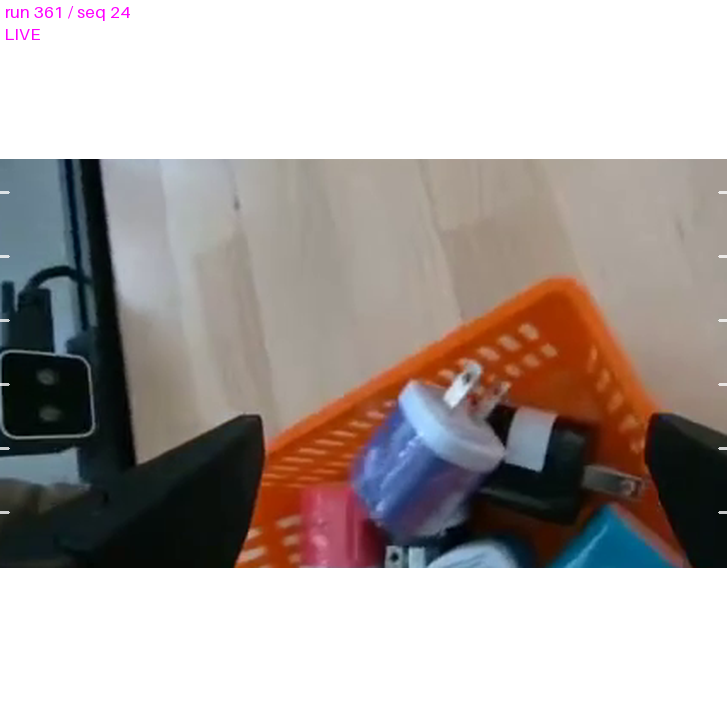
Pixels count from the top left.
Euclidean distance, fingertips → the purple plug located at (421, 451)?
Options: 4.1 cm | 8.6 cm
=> 4.1 cm
